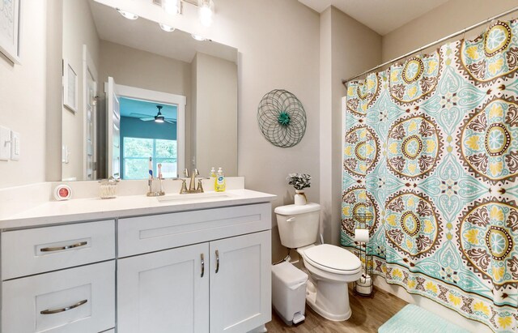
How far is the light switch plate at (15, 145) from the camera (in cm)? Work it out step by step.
Edge pixels: (15, 131), (15, 160)
True span ≈ 11.9 cm
Span in the image = 160 − 131 = 29 px
Focal length ≈ 210 px
Depth = focal length × true span / span in the image = 210 × 11.9 / 29 = 86.2 cm
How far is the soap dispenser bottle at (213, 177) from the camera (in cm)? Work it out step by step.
Edge pixels: (214, 167), (213, 189)
True span ≈ 17.3 cm
Span in the image = √((214 − 213)² + (189 − 167)²) = 22 px
Depth = focal length × true span / span in the image = 210 × 17.3 / 22 = 165.1 cm
